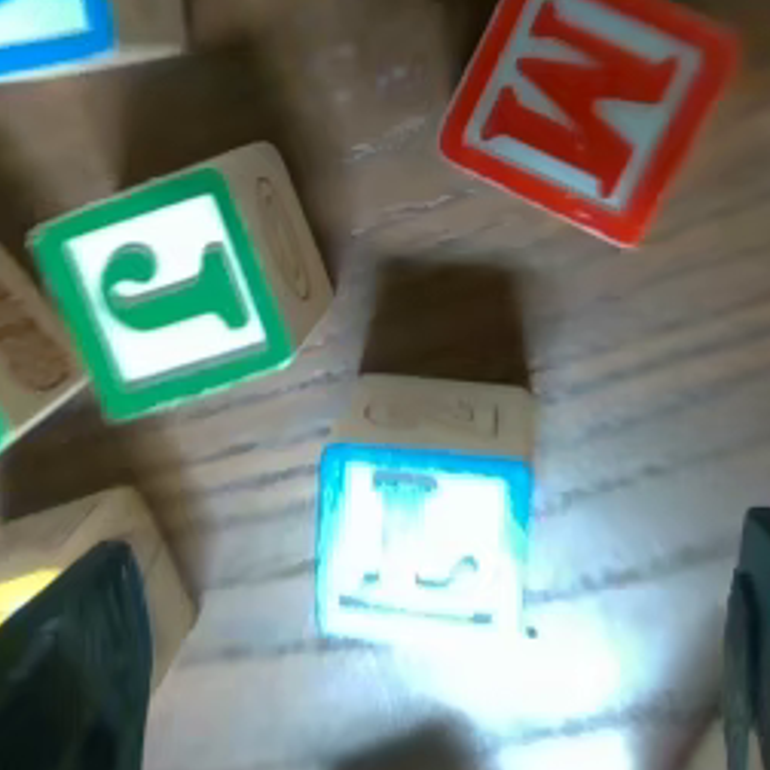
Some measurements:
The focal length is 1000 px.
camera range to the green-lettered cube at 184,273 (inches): 5.4
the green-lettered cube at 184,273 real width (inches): 1.5
